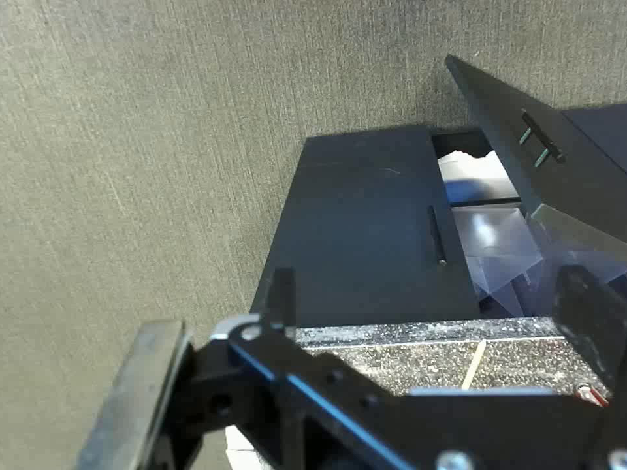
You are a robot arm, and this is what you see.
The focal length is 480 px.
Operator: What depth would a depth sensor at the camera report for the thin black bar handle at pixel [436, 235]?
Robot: approximately 73.1 cm
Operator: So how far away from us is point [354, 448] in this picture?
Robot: approximately 7.9 cm
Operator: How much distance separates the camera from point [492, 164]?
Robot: approximately 111.0 cm
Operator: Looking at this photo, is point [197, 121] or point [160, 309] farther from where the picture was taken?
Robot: point [160, 309]
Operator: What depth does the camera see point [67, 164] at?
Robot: approximately 150.9 cm
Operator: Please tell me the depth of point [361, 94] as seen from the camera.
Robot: approximately 126.7 cm
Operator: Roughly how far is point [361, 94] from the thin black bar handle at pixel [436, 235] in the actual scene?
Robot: approximately 65.6 cm
